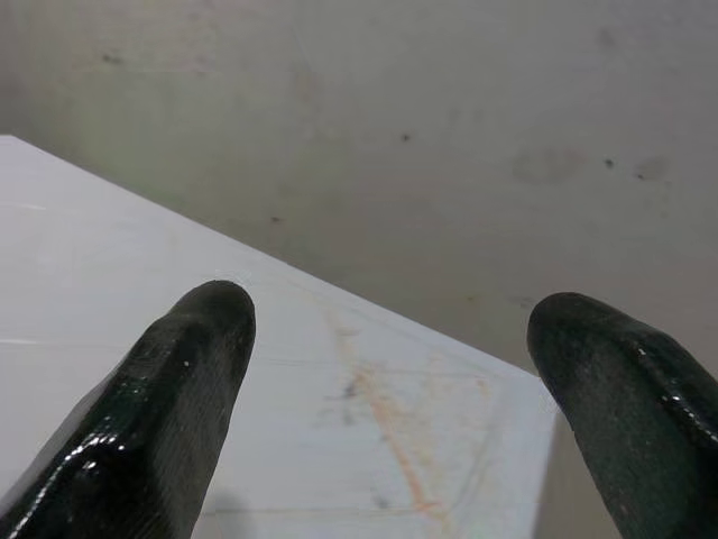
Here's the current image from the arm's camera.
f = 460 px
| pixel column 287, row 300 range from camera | 37.0 cm |
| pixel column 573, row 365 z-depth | 8.8 cm |
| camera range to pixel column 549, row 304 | 9.9 cm |
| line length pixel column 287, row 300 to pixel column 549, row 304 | 29.1 cm |
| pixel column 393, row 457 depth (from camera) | 24.4 cm |
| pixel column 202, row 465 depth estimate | 7.5 cm |
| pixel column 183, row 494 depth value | 6.8 cm |
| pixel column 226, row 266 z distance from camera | 40.5 cm |
